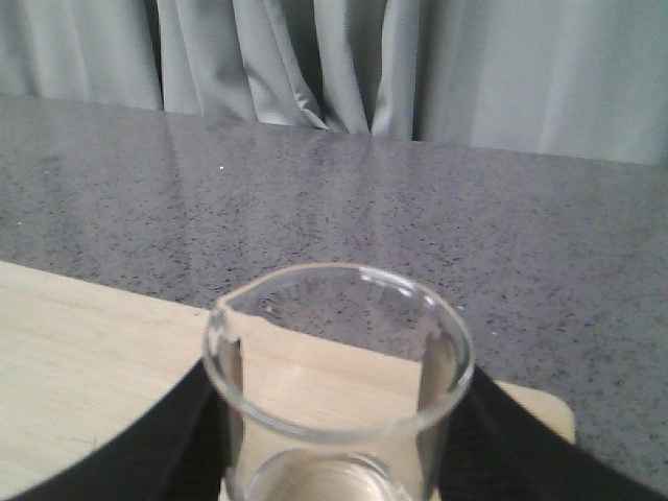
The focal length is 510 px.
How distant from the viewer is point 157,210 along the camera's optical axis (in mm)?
338

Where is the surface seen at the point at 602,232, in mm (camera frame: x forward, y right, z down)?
(307, 158, -4)

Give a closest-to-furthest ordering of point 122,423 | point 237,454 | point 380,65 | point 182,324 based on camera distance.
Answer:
point 237,454, point 122,423, point 182,324, point 380,65

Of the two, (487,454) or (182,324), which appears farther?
(182,324)

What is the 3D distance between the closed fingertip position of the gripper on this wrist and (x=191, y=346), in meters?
0.09

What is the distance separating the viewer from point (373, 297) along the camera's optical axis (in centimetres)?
10.6

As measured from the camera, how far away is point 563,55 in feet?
1.34

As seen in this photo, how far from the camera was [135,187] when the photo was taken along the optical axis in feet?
1.23

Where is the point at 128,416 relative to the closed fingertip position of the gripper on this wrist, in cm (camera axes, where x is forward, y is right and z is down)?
(3.8, -6.4, 2.2)

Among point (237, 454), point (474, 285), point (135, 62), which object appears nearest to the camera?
point (237, 454)

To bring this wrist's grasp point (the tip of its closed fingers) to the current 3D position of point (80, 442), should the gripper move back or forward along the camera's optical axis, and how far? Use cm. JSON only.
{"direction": "forward", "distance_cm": 3.0}

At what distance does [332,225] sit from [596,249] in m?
0.15

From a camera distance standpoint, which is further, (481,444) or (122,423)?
(122,423)

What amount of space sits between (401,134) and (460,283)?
0.26 meters

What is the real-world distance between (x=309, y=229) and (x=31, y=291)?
0.489 feet

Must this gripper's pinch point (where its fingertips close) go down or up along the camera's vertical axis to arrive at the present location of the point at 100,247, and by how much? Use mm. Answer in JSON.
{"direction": "up", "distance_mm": 27}

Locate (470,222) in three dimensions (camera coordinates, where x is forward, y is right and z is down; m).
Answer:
(0.319, 0.083, -0.010)

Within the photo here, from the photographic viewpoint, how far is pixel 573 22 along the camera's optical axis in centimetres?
39.5

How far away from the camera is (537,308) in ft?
0.78

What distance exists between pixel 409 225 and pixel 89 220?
0.658 ft

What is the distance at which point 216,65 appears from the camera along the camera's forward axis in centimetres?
52.2

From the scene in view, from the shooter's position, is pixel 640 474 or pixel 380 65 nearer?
pixel 640 474

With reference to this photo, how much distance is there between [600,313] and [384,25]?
31.7cm

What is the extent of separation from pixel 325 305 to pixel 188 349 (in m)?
0.10

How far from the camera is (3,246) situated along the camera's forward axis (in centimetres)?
29.1

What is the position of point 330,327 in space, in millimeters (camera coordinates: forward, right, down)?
(105, -2, 18)

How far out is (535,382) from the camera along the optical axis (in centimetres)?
19.4
